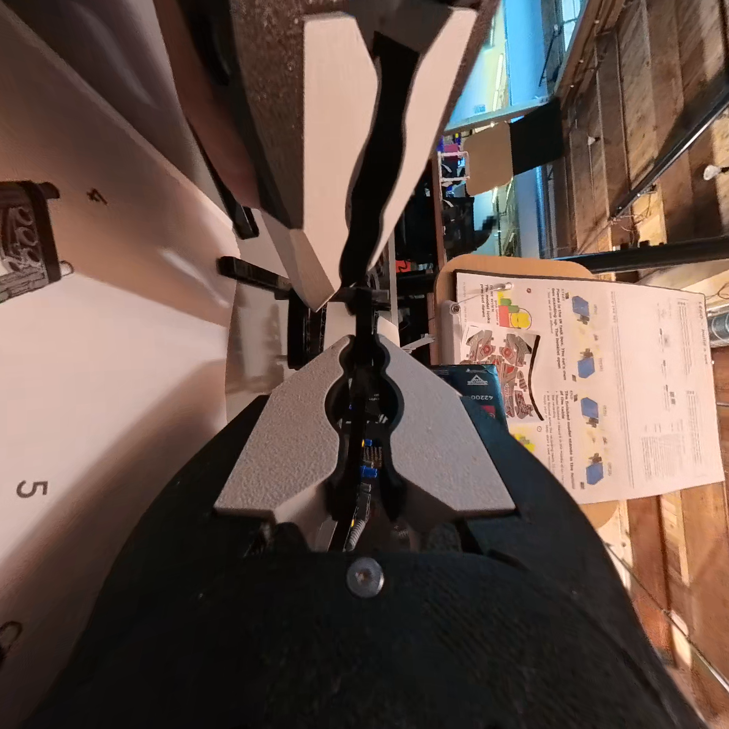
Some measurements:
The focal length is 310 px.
Determine whether point (272, 251) is positioned at a distance of less than 300 millimeters from the camera. Return a boolean.
True

Determine whether point (183, 59) is positioned at a distance of less than 100 millimeters from the camera. Return a boolean.
True

Determine whether point (559, 337) is positioned at a distance of less than 200 millimeters from the camera. Return a boolean.
False

Determine whether point (317, 431) is positioned at a distance of less than 58 millimeters from the camera. Return a boolean.
False

Determine whether point (142, 255) is positioned at a distance of less than 300 millimeters from the camera. Return a boolean.
True

Determine whether point (436, 136) is positioned at a distance of less than 200 millimeters from the camera. Return a boolean.
True

